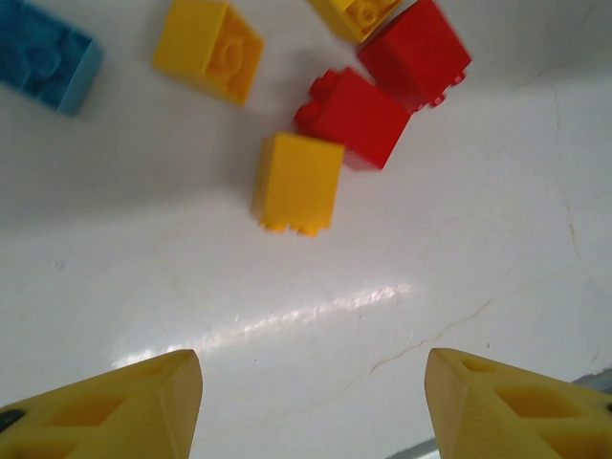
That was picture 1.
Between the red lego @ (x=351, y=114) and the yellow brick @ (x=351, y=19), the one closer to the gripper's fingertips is the red lego.
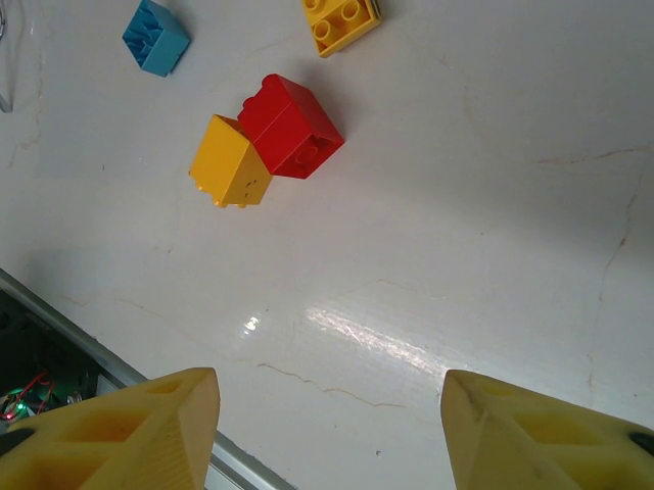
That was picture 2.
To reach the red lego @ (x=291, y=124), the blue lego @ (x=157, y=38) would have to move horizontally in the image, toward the right.
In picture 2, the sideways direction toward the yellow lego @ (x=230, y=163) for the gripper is left.
